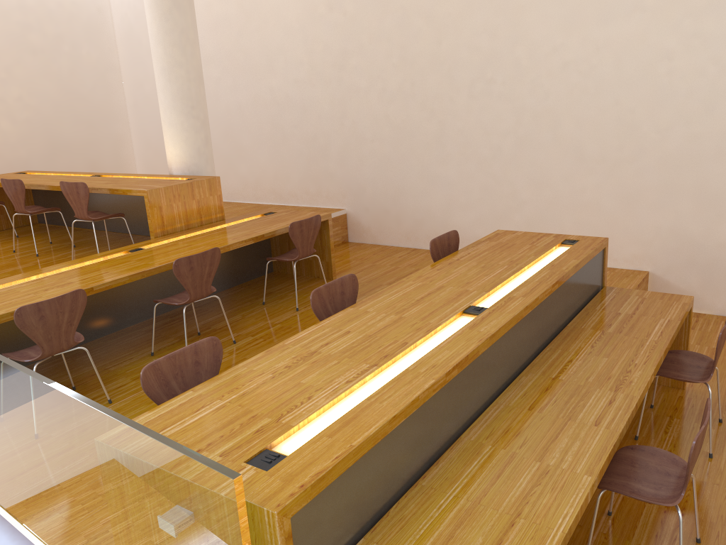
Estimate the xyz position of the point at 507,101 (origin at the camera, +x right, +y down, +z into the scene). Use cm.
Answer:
(130, -153, 565)

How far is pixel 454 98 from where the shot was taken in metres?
5.93

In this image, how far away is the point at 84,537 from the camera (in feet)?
7.05

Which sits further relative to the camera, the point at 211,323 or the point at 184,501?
the point at 211,323

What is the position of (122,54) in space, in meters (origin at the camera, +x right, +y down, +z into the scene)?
(-3.25, -2.93, 8.48)

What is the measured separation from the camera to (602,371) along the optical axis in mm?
2915

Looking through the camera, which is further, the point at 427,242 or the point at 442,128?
the point at 427,242

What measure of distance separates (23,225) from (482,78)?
5.34m

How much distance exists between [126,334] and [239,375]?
2.59m

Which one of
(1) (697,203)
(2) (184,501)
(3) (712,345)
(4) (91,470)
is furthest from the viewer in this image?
(1) (697,203)

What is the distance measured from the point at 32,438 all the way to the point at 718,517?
286cm

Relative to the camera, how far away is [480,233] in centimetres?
614

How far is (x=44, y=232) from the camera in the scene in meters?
6.77

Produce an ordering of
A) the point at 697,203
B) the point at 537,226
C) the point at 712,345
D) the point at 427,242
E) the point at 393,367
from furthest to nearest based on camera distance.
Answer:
the point at 427,242, the point at 537,226, the point at 697,203, the point at 712,345, the point at 393,367

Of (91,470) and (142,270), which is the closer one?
(91,470)

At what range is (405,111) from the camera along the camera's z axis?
6.26 metres

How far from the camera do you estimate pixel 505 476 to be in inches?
86.0

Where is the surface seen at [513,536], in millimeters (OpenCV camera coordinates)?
(453, 794, 1891)

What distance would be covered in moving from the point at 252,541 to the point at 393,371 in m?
0.89

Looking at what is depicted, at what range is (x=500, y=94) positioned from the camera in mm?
5665

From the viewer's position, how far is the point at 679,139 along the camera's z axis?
4944 mm

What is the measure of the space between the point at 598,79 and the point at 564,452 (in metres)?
3.83

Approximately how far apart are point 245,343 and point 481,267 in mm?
1738
